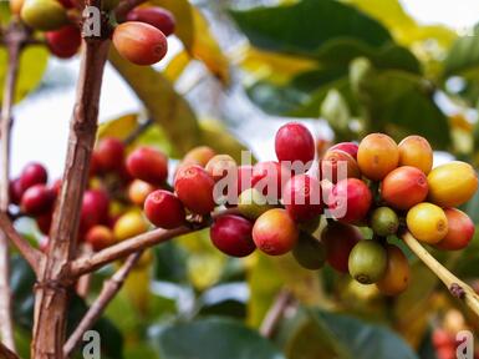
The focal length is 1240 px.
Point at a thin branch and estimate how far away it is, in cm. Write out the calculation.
Position in the image: (101, 302)
Opposite edges: (65, 354), (139, 251)
Apparent span = √((139 - 65)² + (354 - 251)²) = 127 px
Physical span ≈ 4.4 cm
Distance = focal length × physical span / apparent span = 1240 × 4.4 / 127 = 43.0 cm
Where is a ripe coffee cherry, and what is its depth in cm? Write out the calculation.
Position in the image: (139, 43)
Opposite edges: (113, 34), (166, 52)
Apparent span = √((166 - 113)² + (52 - 34)²) = 56 px
Physical span ≈ 1.7 cm
Distance = focal length × physical span / apparent span = 1240 × 1.7 / 56 = 37.6 cm
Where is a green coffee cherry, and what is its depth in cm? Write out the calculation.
Position in the image: (367, 262)
Opposite edges: (363, 283), (371, 239)
Apparent span = √((371 - 363)² + (283 - 239)²) = 45 px
Physical span ≈ 1.3 cm
Distance = focal length × physical span / apparent span = 1240 × 1.3 / 45 = 35.8 cm
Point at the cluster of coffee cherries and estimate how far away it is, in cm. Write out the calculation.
Position in the image: (319, 196)
Opposite edges: (147, 196), (470, 221)
Apparent span = √((470 - 147)² + (221 - 196)²) = 324 px
Physical span ≈ 9.5 cm
Distance = focal length × physical span / apparent span = 1240 × 9.5 / 324 = 36.4 cm
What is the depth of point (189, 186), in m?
0.37
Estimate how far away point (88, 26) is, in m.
0.37
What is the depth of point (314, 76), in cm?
68.5
